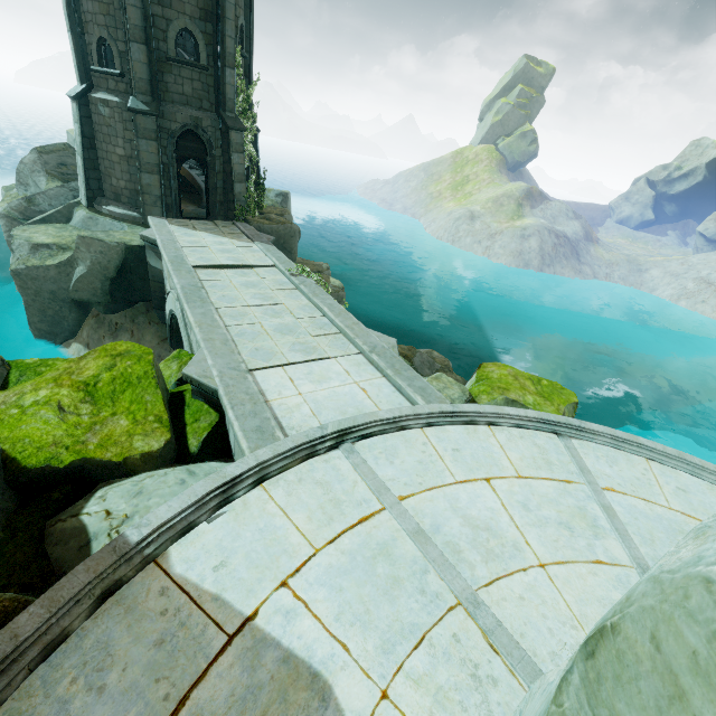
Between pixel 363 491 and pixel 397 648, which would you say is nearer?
pixel 397 648

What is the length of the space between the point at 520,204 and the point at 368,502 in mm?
52597

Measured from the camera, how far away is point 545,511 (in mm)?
5578

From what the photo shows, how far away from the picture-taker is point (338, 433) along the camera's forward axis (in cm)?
606

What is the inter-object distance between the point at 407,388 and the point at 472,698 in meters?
4.86

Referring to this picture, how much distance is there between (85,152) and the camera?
595 inches

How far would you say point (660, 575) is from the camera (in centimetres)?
85

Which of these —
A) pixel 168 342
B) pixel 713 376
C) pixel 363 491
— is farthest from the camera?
pixel 713 376

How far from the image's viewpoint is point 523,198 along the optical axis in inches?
1885

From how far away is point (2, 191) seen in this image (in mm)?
17984

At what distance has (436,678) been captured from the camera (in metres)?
3.57

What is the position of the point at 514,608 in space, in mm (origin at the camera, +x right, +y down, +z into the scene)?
(1861, 2982, 4270)

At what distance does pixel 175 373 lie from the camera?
873 centimetres

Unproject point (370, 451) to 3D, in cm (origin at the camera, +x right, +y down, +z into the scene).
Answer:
(22, 157, 603)

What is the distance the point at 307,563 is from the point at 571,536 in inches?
153

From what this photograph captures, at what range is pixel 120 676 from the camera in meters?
3.19

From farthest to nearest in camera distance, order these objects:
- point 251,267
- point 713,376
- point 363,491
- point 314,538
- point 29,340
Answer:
point 713,376 > point 29,340 > point 251,267 > point 363,491 > point 314,538

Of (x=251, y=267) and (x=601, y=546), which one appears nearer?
(x=601, y=546)

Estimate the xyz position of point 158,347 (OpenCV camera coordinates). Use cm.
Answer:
(-835, -44, 1498)

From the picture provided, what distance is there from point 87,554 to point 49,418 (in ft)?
7.94

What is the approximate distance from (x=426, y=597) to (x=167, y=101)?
18.3 metres

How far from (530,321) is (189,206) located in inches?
1321

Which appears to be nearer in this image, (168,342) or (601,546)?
(601,546)
